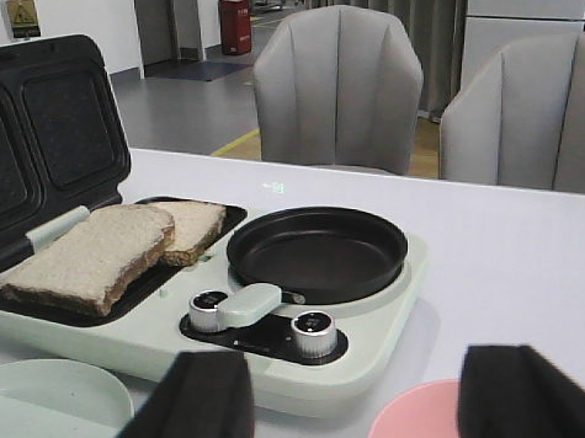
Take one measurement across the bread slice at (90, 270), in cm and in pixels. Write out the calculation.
Actual size ~ 13.3 cm
Edge pixels: (42, 305), (169, 213)
Size in pixels = sqrt((169 - 42)**2 + (305 - 213)**2) = 157 px
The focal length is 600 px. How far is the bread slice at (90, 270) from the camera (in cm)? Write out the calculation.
Distance = focal length * actual size / size in pixels = 600 * 13.3 / 157 = 50.8 cm
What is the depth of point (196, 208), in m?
0.649
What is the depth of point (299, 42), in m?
1.776
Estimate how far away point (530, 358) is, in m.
0.095
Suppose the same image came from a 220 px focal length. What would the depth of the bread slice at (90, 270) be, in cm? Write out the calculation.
Distance = focal length * actual size / size in pixels = 220 * 13.3 / 157 = 18.6 cm
